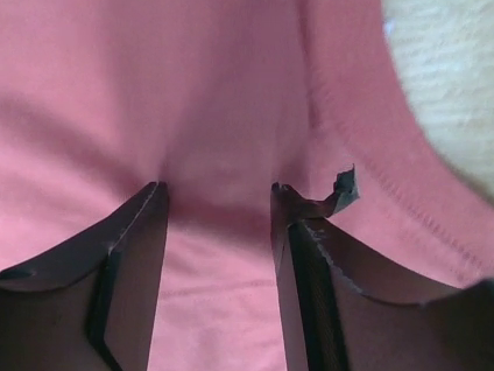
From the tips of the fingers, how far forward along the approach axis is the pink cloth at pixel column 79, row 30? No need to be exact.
The pink cloth at pixel column 79, row 30 is 3 centimeters ahead.
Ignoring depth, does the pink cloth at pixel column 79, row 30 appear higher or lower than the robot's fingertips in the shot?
The pink cloth at pixel column 79, row 30 is higher in the shot.
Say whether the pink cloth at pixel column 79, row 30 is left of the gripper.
Yes.
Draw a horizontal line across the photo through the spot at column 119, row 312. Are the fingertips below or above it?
In the photo, the fingertips are above the spot at column 119, row 312.
